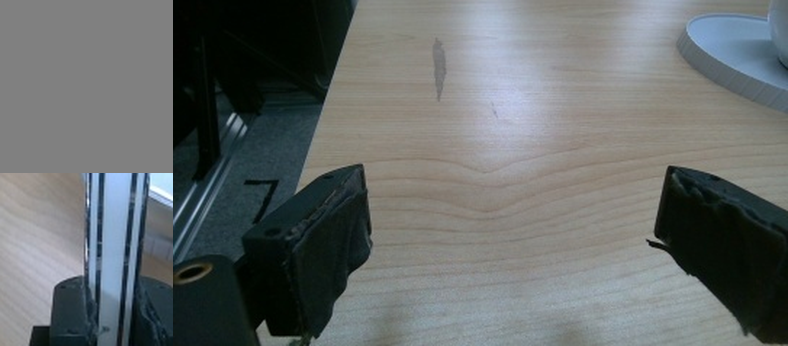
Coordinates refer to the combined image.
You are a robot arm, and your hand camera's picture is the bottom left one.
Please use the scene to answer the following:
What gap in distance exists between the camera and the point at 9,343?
202 millimetres

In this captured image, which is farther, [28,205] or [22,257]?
[28,205]

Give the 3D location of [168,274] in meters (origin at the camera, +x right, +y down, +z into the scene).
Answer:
(0.049, 0.009, 0.216)

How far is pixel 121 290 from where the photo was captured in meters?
0.092

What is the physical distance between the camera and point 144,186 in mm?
86

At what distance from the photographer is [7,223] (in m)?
0.243

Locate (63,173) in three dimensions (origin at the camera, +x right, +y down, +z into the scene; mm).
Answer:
(-17, -61, 261)

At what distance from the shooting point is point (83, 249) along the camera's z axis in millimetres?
228

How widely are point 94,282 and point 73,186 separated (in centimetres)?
17.2

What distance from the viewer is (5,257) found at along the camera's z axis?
23.0cm

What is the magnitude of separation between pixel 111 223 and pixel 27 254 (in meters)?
0.148

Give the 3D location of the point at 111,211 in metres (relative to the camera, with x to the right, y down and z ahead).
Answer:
(0.006, -0.011, 0.088)

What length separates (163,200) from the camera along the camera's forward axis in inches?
6.06

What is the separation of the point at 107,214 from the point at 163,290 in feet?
0.085

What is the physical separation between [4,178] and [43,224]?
5.2cm

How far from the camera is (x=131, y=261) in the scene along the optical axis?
90 mm

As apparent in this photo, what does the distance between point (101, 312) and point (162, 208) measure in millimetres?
78

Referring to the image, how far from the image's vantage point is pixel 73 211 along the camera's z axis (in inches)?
9.60
